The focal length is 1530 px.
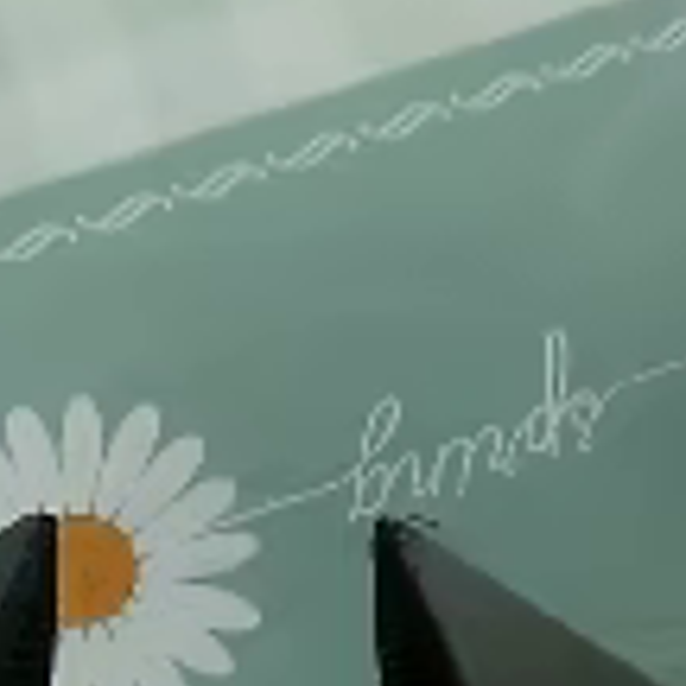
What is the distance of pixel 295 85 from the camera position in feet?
1.74

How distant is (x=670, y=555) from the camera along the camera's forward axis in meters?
0.54

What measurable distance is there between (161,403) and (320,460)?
5.7 cm

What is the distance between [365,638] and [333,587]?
2.0 cm

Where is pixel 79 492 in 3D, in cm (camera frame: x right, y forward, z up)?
(-8.8, 50.7, -5.0)

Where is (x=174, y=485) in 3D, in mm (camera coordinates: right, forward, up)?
(-57, 512, -48)

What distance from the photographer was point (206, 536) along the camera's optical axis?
0.51 metres

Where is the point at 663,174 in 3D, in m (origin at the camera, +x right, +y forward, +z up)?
(0.112, 0.546, 0.059)

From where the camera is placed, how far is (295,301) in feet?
1.72

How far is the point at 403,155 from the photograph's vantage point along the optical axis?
0.53 m

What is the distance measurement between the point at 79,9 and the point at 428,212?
0.458ft

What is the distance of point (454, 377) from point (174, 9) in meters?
0.16

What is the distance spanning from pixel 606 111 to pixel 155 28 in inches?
6.34

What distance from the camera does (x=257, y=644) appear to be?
51.3cm

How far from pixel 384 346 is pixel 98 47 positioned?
5.60 inches

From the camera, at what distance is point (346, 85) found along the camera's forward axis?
0.53 meters

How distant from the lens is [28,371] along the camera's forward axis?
50.8cm

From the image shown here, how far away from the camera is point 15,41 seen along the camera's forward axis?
0.52 metres
